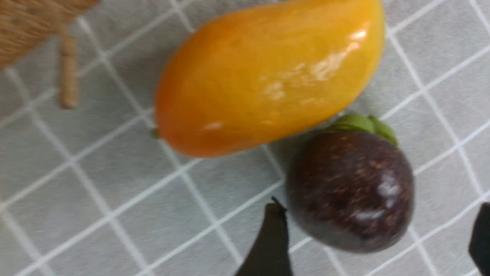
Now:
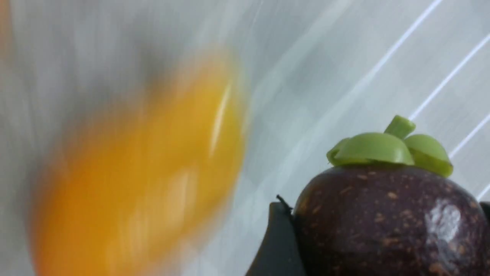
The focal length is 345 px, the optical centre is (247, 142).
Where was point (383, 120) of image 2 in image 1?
out of view
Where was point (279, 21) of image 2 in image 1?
out of view
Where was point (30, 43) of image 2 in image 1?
out of view
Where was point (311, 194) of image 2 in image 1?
on the gripper
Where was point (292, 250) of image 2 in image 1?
on the gripper
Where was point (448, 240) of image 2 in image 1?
on the gripper
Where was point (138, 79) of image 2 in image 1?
out of view
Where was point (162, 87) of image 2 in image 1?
out of view
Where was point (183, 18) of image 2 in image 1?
out of view
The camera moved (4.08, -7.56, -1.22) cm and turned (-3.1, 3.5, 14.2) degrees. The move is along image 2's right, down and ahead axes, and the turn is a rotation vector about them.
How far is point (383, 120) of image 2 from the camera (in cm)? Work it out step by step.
Same point in image 1: out of view, so can't triangulate
Estimated depth ≈ 23.0 cm
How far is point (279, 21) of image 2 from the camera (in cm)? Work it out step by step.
Same point in image 1: out of view, so can't triangulate
Estimated depth ≈ 20.7 cm
